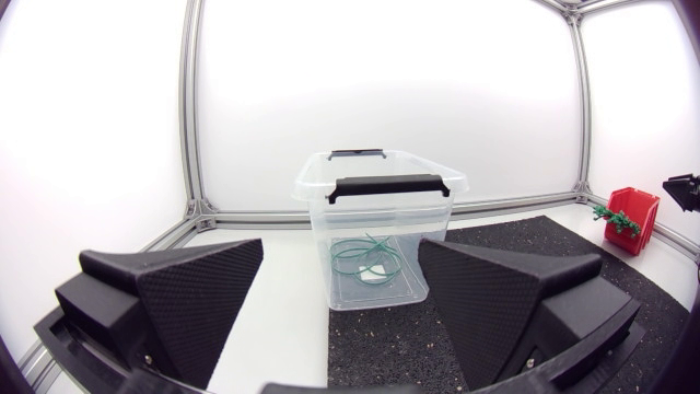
Along the camera's viewing axis, the surface at column 284, row 173 is 25 inches out.
In this image, the depth of the surface at column 139, row 136 is roughly 15 inches.
The surface at column 184, row 174 appears at a camera distance of 22 inches.
